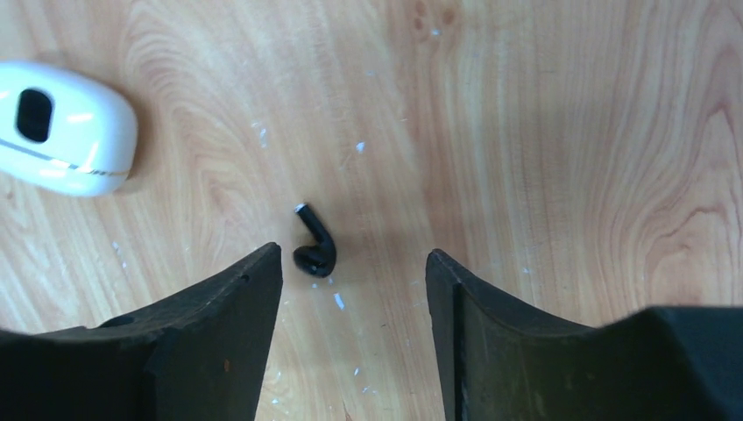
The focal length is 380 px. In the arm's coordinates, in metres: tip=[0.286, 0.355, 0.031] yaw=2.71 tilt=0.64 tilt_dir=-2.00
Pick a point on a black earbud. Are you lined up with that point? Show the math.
Black earbud: pixel (313, 258)
Spot straight below the gripper: (354, 241)
Error right in the image ≈ -0.019 m
Error up in the image ≈ -0.007 m
Image right, in the arm's axes = (cos(yaw), sin(yaw)) = (cos(2.71), sin(2.71)) = (-0.908, 0.418)
Image up, in the arm's axes = (-sin(yaw), cos(yaw)) = (-0.418, -0.908)
Move = error right × image right + error up × image up = -0.019 × (-0.908, 0.418) + (-0.007) × (-0.418, -0.908) = (0.020, -0.002) m
Target = tip + move = (0.286, 0.355) + (0.020, -0.002) = (0.306, 0.353) m
Distance to move = √(0.020² + (-0.002)²) = 0.02010 m
Lined up (within 0.02 m)? 0.02010 ≥ 0.02, so no
